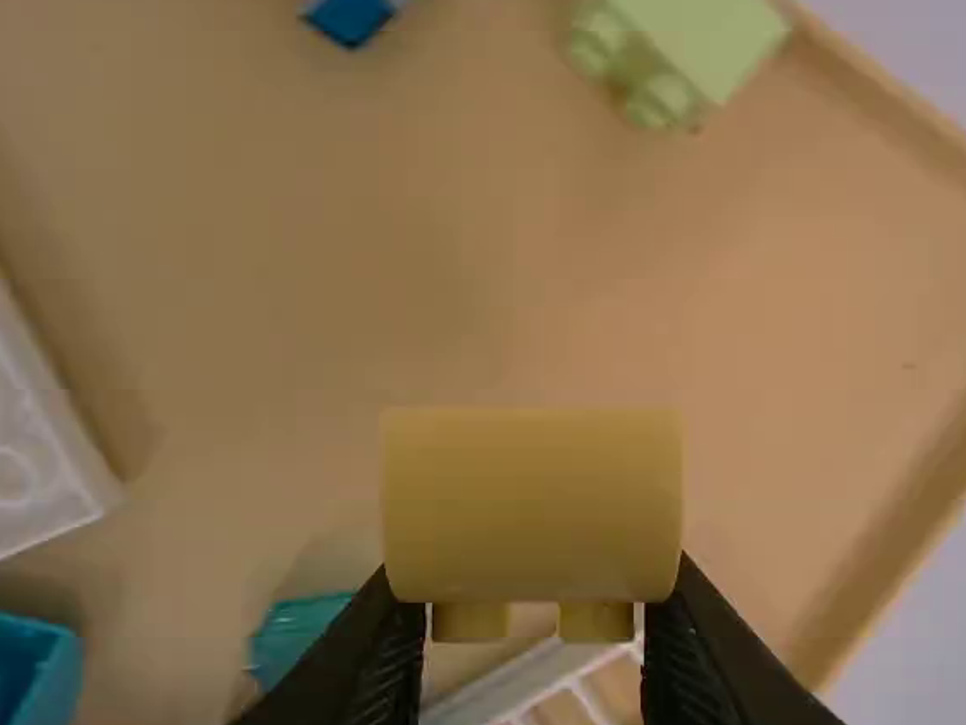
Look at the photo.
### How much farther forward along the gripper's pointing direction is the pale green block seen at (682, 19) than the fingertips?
58 millimetres

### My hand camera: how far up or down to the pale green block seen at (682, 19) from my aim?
up 72 millimetres

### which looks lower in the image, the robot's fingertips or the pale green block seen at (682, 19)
the robot's fingertips

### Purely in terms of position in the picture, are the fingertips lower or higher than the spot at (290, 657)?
higher

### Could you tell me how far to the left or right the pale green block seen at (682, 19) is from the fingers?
right 26 millimetres

